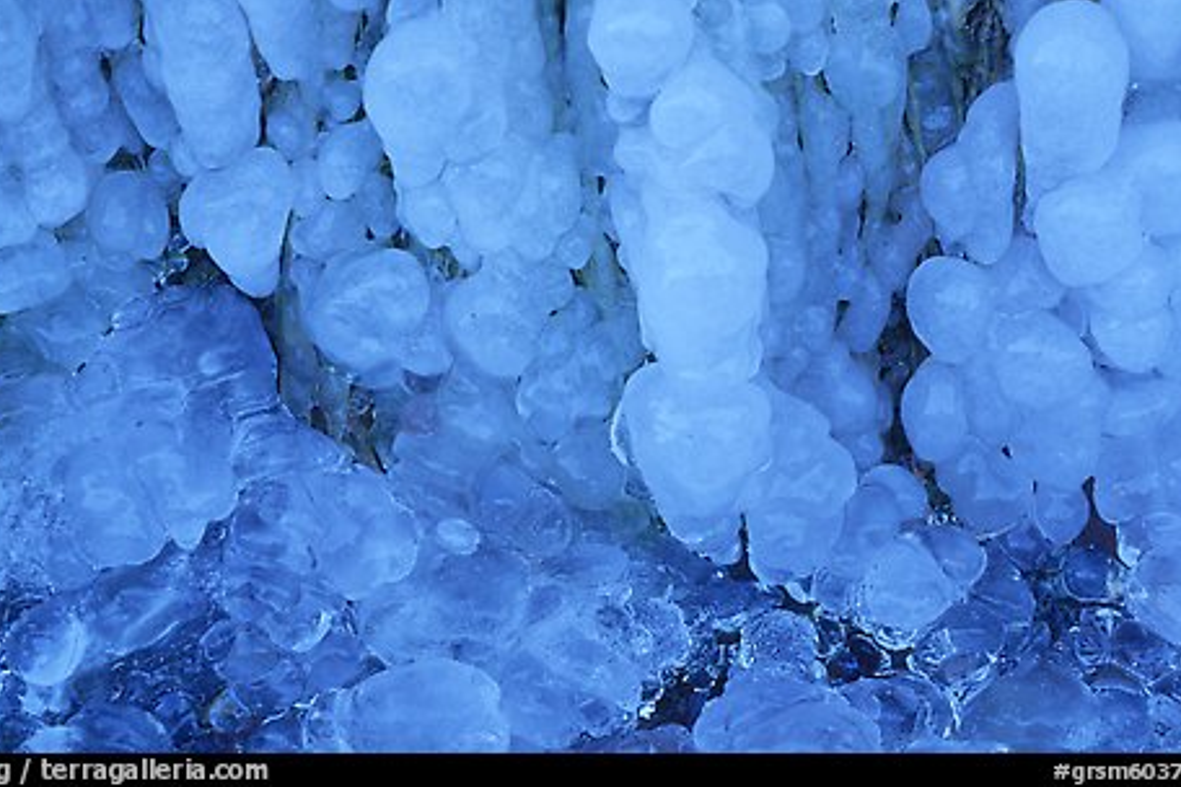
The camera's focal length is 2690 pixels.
open gripper how much for the bulbous ice lobe near (1068,89) in inches? Number only.
1.9
camera to the bulbous ice lobe near (1068,89) distance pls
Use inches. Number only.
46.2
How long is the bulbous ice lobe near (1068,89) please in inches? Number only.
3.1
